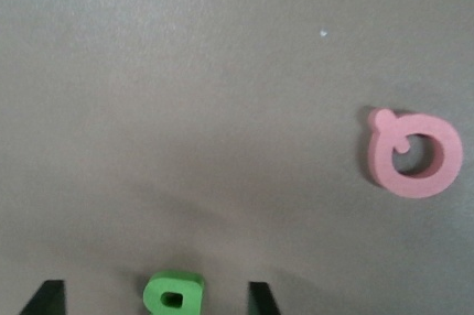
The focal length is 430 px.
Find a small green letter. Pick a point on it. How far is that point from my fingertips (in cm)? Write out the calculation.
Where the fingertips would meet: pixel (155, 314), depth ~ 16.4 cm
Small green letter: pixel (172, 292), depth ~ 18.9 cm
Forward = object depth - fingertip depth = 18.9 - 16.4 = 2.5 cm
Right of the fingertips ~ 0.6 cm
Down from the fingertips ~ -0.1 cm
Total distance = sqrt(forward**2 + right**2 + down**2) = sqrt(2.5**2 + 0.6**2 + (-0.1)**2) = 2.6 cm
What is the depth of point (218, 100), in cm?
17.6
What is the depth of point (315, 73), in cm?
17.0
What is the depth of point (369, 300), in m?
0.180
